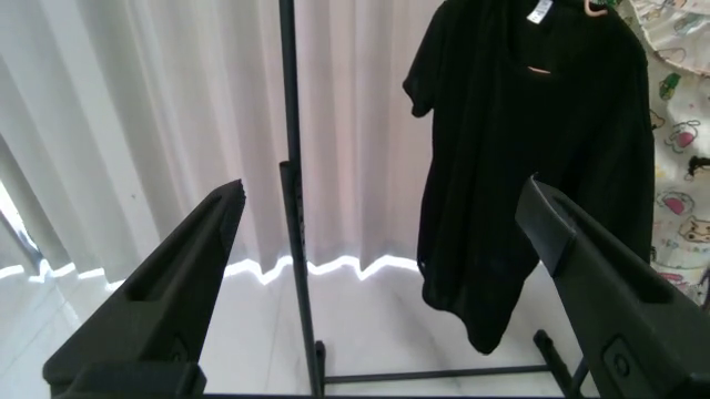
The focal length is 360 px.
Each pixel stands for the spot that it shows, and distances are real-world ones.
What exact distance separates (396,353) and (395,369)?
5.5 cm

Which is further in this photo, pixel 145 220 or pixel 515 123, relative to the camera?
pixel 145 220

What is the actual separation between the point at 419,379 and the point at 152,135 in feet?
3.907

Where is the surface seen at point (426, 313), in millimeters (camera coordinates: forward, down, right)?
(1240, 384, 258)

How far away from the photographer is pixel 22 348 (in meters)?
1.096

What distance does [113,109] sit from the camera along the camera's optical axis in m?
1.179

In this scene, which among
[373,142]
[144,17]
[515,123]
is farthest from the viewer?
[373,142]

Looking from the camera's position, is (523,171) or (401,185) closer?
(523,171)

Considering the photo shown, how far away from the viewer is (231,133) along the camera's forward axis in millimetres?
1293

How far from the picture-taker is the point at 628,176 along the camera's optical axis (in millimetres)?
463

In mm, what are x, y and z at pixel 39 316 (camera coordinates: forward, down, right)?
(1193, 384, -1049)

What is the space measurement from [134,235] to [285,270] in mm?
625

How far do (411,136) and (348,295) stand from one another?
0.621 metres

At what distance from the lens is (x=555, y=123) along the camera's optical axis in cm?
51.1

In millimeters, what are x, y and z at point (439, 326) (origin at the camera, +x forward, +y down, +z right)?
(1202, 418, 295)

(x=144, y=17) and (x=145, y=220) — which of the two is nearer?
(x=144, y=17)

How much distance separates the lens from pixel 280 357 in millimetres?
1099

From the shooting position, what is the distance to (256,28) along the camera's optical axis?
1127 millimetres

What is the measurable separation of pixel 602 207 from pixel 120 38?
1.301 m

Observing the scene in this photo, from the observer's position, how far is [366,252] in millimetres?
1450

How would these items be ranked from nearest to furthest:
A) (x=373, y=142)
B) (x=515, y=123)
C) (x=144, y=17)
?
(x=515, y=123), (x=144, y=17), (x=373, y=142)

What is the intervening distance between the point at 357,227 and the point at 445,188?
2.685 ft

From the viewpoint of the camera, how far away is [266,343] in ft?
3.740
